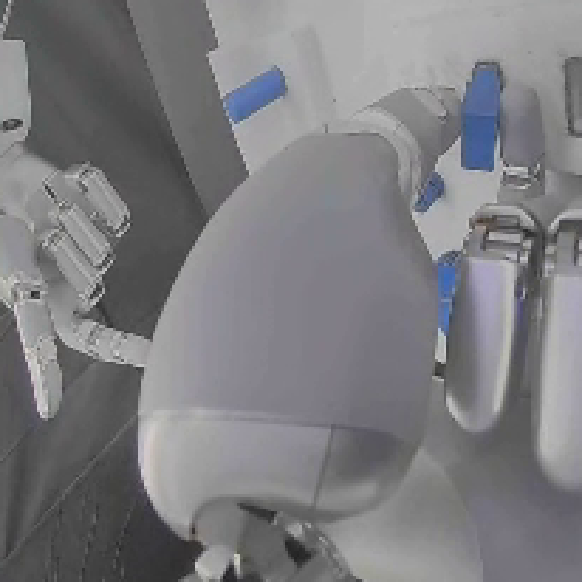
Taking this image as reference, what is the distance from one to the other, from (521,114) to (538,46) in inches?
0.80

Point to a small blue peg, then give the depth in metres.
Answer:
(484,114), 0.099 metres

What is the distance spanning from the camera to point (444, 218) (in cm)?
19.8

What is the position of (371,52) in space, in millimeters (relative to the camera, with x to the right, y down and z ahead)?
(36, -93, 170)

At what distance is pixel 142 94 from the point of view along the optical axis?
117.0 cm

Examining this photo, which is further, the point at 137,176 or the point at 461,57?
the point at 137,176

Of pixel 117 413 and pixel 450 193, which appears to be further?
pixel 117 413

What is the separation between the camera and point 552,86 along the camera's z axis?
9.8 cm

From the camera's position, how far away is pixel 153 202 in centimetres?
130.9

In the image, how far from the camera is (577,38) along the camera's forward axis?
0.268ft

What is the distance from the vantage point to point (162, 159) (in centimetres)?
127.2

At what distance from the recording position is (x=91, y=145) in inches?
45.72

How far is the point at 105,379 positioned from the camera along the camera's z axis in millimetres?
1319

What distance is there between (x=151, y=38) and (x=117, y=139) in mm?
764

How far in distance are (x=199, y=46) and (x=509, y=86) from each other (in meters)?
0.35

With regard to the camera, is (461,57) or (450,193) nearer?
(461,57)

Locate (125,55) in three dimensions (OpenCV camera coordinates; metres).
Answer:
(-0.557, -0.537, 1.103)
